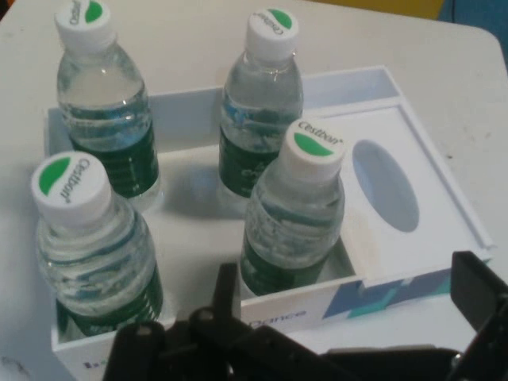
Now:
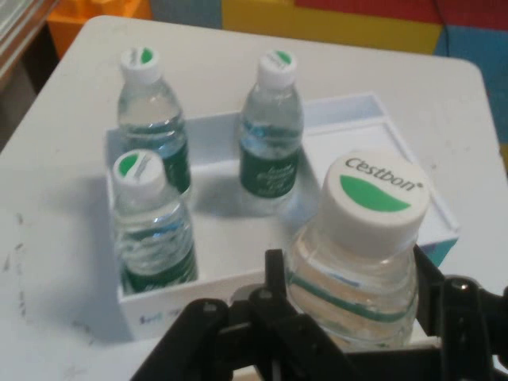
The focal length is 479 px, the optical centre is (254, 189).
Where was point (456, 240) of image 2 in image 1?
[489, 259]
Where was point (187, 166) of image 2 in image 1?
[154, 156]
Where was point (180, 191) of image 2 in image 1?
[145, 188]
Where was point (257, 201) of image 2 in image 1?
[241, 201]
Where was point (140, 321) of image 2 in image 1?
[85, 366]
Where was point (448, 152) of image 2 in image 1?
[466, 140]
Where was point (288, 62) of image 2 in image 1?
[288, 25]
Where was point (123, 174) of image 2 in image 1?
[45, 189]
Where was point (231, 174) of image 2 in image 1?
[211, 163]
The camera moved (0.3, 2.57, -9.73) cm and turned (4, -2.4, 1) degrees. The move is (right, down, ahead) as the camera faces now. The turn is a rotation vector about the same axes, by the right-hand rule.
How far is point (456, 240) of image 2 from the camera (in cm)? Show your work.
In image 1: (489, 259)
Lens distortion: small
Corrected for the turn = (489, 259) rotated by (-4, 2.4, -1) degrees = (519, 291)
Shift in x = 519 - 456 = 63 px
Pixels from centre = 519 - 254 = 265 px
Depth = (focal length * move right - pixels from centre * move ahead) / shift = (479 * 0.3 - 265 * (-9.73)) / 63 = (143.7 - (-2578.45)) / 63 = 2722.15 / 63 = 43.2 cm
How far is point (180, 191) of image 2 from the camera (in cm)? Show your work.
In image 1: (145, 188)
Lens distortion: small
Corrected for the turn = (145, 188) rotated by (-4, 2.4, -1) degrees = (166, 223)
Shift in y = 223 - 191 = 32 px
Pixels from centre = 223 - 189 = 34 px
Depth = (focal length * move down - pixels from centre * move ahead) / shift = (479 * 2.57 - 34 * (-9.73)) / 32 = (1231.03 - (-330.82)) / 32 = 1561.85 / 32 = 48.8 cm
